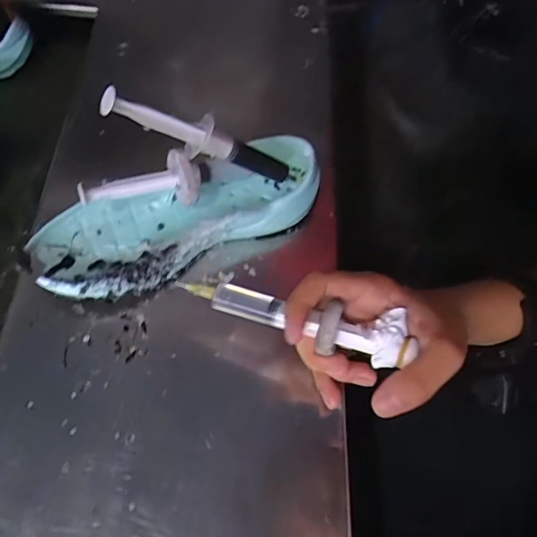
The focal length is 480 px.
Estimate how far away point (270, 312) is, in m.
0.278
